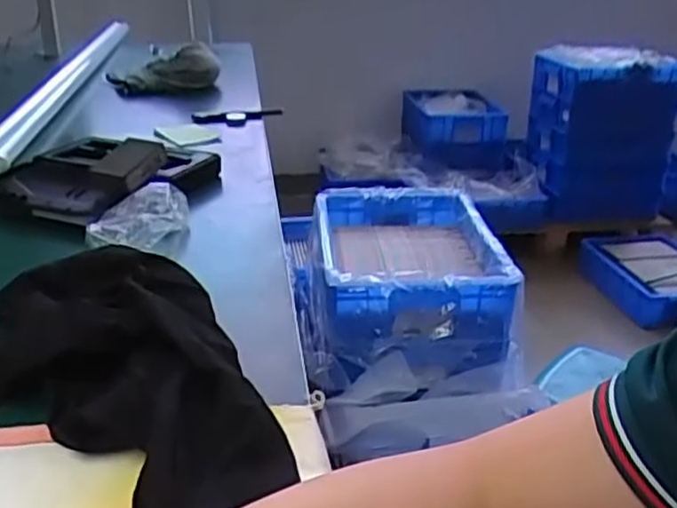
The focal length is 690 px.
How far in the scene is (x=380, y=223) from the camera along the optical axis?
137.2 cm

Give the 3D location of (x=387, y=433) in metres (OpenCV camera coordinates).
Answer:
(0.076, 0.279, 1.076)

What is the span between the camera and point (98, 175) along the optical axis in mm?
709

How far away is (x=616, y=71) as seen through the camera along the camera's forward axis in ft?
6.416

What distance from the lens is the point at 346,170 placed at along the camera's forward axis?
8.174ft

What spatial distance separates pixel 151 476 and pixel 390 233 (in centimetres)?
103.9

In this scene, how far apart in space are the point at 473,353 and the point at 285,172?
182.1cm

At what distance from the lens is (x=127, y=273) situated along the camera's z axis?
1.565 feet

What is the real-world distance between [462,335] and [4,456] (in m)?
0.797

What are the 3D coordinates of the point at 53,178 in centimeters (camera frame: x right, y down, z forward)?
(-31.4, -8.3, 76.5)

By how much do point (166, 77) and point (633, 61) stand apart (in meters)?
1.406

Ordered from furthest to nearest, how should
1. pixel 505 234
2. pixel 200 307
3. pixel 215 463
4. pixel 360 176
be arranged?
pixel 360 176 > pixel 505 234 > pixel 200 307 > pixel 215 463

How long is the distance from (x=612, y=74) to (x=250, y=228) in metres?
1.624

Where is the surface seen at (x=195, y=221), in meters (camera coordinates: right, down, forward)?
(-0.139, -0.032, 0.678)

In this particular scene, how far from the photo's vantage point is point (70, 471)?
14.25 inches

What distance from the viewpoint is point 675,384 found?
0.257 m

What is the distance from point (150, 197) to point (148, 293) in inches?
8.15

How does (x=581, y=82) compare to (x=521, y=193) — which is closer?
(x=581, y=82)

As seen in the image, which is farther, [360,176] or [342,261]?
[360,176]

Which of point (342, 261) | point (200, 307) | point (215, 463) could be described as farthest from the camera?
point (342, 261)

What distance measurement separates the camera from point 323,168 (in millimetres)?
2814

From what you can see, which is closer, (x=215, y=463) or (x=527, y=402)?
(x=215, y=463)

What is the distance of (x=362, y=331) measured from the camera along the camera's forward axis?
107.6cm
